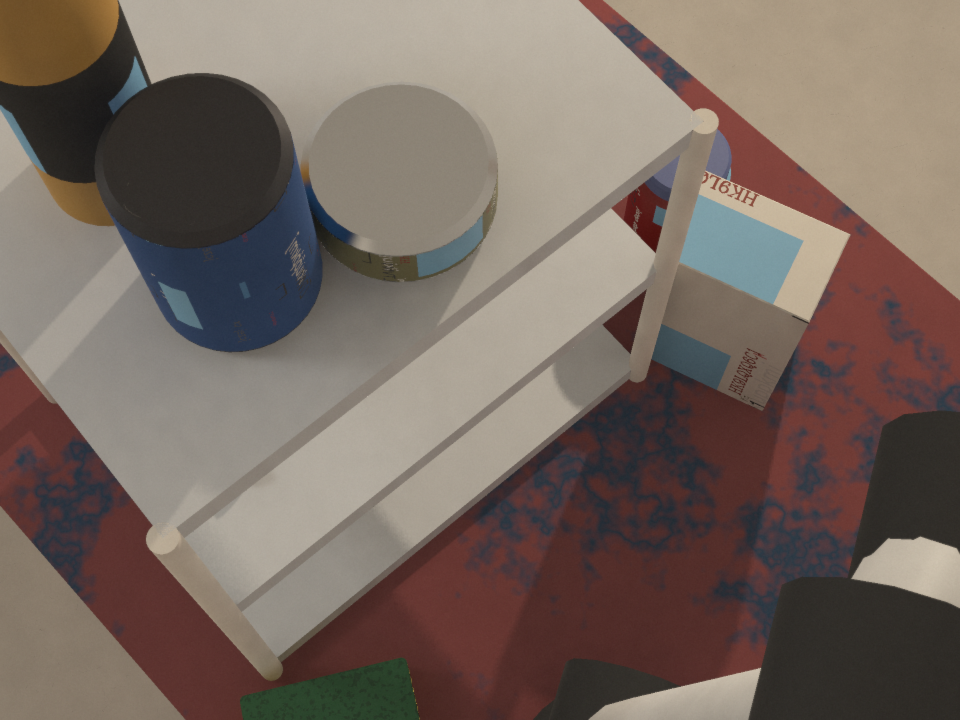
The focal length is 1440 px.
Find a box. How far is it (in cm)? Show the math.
Pixel: (744, 290)
Endpoints: (678, 266), (808, 323)
Size in pixels = √((808 - 678)² + (323 - 266)²) = 142 px
True size ≈ 8.0 cm
Distance = focal length × true size / size in pixels = 1440 × 8.0 / 142 = 81.1 cm
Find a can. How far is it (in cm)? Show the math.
Pixel: (400, 181)
Endpoints: (379, 84), (427, 278)
Size in pixels = √((427 - 379)² + (278 - 84)²) = 200 px
True size ≈ 8.8 cm
Distance = focal length × true size / size in pixels = 1440 × 8.8 / 200 = 63.4 cm
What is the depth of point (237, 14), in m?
0.685
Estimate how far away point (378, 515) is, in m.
0.909
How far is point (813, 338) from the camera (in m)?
0.970
